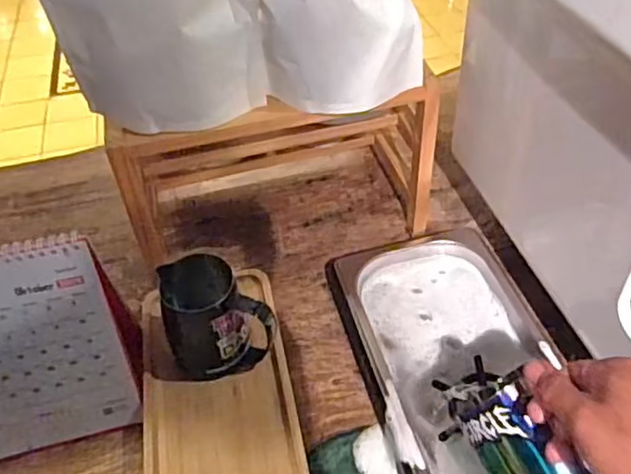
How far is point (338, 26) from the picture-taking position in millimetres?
535

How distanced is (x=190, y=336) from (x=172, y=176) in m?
0.280

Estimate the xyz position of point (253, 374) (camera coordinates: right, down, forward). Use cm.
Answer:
(-5.9, 13.2, 62.4)

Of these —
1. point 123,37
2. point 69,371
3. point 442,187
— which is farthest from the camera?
point 442,187

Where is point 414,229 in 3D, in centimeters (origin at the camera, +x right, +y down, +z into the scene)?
(12.7, -1.1, 77.4)

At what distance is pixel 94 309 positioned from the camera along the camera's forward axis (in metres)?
0.553

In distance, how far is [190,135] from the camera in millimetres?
610

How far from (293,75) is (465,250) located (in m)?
0.282

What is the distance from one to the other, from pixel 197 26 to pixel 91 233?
0.391m

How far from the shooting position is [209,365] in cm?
61.6

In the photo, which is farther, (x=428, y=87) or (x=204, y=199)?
(x=204, y=199)

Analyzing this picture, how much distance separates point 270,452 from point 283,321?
0.540 feet

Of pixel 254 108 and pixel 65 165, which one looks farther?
pixel 65 165

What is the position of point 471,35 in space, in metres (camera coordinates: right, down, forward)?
(0.174, -0.224, 0.656)

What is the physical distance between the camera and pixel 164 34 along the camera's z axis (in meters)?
0.528

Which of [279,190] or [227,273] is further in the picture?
[279,190]

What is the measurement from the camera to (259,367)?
24.59 inches

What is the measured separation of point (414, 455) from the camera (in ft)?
1.798

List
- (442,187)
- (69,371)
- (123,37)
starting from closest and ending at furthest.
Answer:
(123,37) < (69,371) < (442,187)

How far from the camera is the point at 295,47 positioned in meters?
0.558

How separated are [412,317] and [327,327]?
3.79 inches

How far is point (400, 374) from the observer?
0.631m

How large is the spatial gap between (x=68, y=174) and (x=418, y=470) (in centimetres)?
66.5
